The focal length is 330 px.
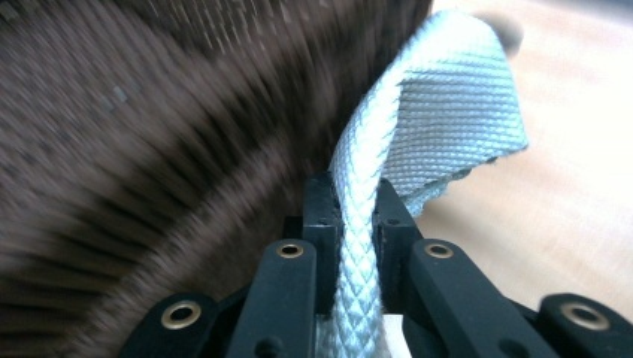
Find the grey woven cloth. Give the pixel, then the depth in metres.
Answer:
(418,126), 0.111 metres

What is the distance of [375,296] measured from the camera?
0.253ft

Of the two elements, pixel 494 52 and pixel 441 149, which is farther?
pixel 441 149

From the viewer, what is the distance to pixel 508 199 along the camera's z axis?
0.18m

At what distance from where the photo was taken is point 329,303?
79 millimetres

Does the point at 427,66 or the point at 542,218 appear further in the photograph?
the point at 542,218

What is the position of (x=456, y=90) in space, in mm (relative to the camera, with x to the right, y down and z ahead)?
(43, -27, 99)

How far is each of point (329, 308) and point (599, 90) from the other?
0.831 ft

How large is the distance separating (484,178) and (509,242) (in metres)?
0.04

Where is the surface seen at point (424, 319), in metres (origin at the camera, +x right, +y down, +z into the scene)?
(0.022, 0.029, 0.066)

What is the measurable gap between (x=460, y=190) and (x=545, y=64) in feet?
0.45

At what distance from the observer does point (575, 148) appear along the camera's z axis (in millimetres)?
194

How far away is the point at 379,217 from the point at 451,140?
5.8 centimetres

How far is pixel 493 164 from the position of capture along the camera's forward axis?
0.19 metres

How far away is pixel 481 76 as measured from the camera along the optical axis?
0.323 ft

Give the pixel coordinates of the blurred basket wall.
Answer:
(151, 166)

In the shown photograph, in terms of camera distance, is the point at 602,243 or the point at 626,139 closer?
the point at 602,243

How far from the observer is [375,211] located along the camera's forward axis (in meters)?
0.09

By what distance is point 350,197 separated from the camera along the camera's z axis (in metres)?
0.09
